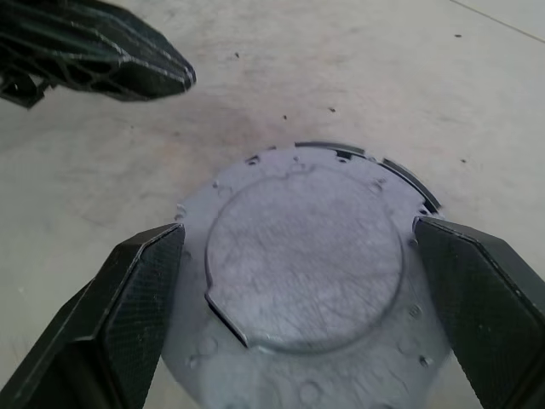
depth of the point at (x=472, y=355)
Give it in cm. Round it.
7
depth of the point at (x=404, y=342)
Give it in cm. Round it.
8
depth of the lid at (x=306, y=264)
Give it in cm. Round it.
9
